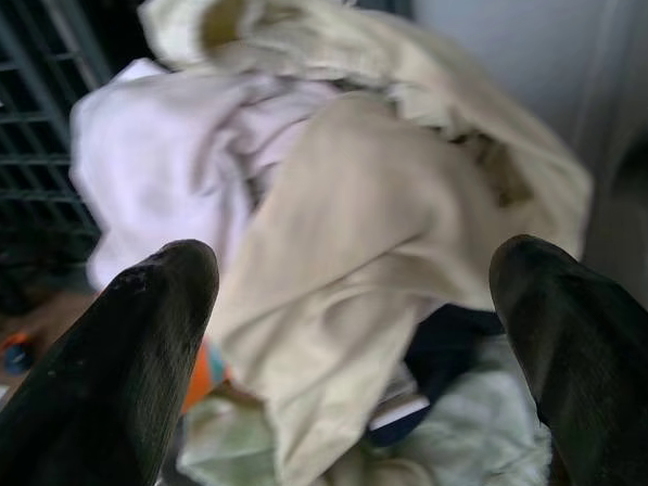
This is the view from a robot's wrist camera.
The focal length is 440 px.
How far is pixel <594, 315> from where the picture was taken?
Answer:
around 2.6 in
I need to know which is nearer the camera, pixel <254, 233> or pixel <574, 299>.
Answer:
pixel <574, 299>
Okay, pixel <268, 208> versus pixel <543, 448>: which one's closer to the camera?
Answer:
pixel <268, 208>
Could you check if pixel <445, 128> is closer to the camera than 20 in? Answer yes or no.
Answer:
yes
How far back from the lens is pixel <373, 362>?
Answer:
around 7.8 in
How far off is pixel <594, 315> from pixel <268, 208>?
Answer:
around 6.0 in
